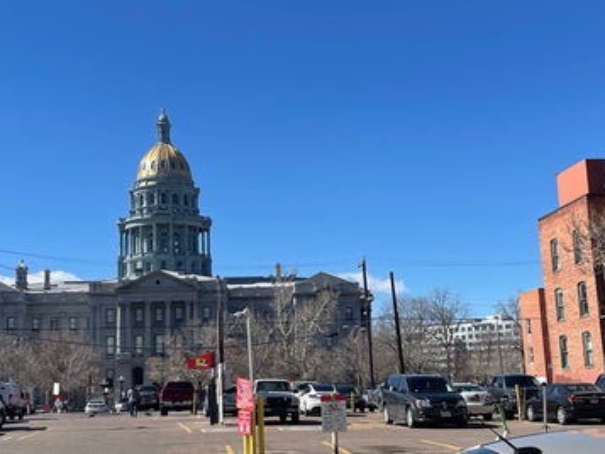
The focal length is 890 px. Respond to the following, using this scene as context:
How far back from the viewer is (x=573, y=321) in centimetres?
4967

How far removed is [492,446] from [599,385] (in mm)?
26171

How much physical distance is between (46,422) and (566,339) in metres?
28.7

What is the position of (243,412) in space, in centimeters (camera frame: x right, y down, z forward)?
(-90, 280, 1346)

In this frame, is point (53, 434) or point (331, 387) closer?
point (53, 434)

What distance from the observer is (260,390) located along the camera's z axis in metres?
33.3

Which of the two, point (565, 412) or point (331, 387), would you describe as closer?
point (565, 412)

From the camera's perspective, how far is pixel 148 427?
30.2 metres

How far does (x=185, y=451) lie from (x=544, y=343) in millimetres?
40370

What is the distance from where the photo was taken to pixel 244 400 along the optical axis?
44.6 feet

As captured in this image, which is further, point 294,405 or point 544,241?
point 544,241

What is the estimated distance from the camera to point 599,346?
46.7m

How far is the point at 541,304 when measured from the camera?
5623 cm

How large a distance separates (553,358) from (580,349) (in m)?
4.70

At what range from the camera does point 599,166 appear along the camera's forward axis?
46744 mm

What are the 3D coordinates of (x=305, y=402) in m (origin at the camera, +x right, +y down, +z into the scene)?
(0.13, 7.61, 38.82)

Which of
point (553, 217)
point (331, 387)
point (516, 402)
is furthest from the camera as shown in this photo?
point (553, 217)

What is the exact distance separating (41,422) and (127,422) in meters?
7.15

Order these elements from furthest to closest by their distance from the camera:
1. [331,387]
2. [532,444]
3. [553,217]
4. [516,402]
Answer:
[553,217]
[331,387]
[516,402]
[532,444]

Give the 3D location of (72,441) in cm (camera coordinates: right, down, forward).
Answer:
(-604, 561, 2318)

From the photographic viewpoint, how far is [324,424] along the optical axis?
12.9 m

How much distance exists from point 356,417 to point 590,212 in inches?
666

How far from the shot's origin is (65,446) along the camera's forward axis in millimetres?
21226
